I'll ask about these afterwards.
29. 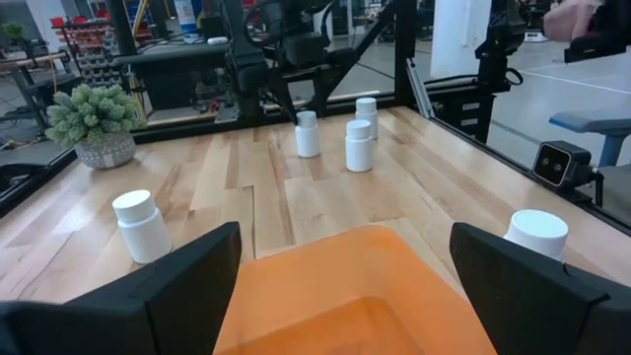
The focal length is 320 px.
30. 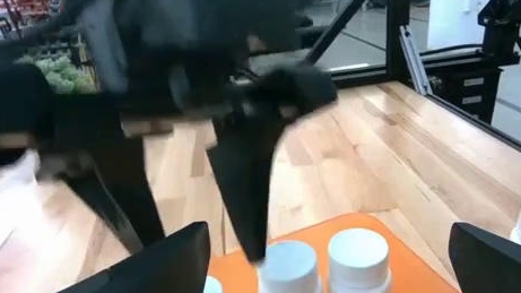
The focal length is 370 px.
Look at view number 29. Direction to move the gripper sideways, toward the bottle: left.
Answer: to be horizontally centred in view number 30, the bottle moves left.
